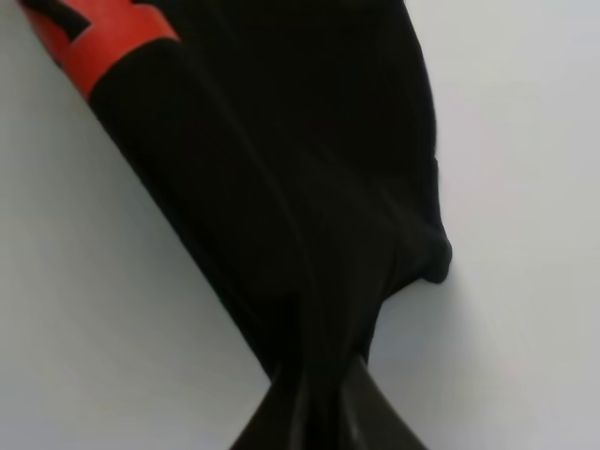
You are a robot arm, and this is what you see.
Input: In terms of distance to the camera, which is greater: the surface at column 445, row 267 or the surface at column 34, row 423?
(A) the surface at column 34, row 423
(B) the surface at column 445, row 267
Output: (B)
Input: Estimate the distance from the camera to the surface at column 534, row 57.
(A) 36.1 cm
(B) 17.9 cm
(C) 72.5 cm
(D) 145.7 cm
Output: (A)
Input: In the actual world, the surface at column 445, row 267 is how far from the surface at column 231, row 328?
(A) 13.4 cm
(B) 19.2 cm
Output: (A)
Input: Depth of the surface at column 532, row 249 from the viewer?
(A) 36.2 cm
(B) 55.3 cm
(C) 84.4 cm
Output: (A)
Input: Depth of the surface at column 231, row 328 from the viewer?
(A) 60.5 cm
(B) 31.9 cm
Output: (B)
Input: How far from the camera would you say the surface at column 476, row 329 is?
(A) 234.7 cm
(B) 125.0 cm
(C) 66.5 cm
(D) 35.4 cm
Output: (D)
